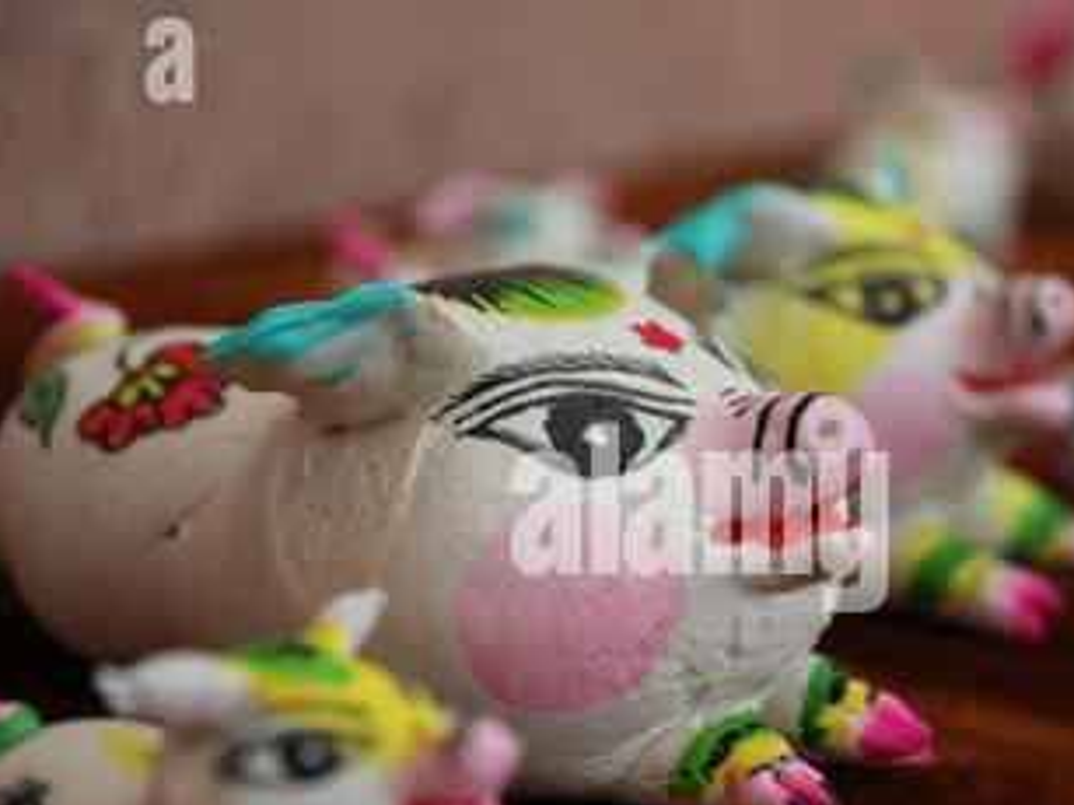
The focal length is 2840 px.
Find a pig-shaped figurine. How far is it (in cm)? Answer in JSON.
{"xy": [914, 383], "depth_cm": 46.0}
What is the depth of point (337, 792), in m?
0.321
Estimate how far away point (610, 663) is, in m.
0.373
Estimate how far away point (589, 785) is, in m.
0.387
